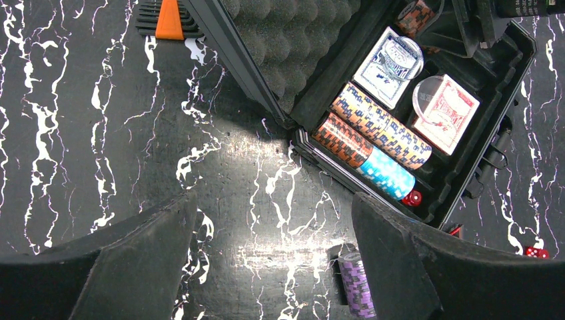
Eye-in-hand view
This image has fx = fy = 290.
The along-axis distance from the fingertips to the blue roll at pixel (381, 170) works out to thirteen centimetres.
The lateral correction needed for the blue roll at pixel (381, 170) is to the right.
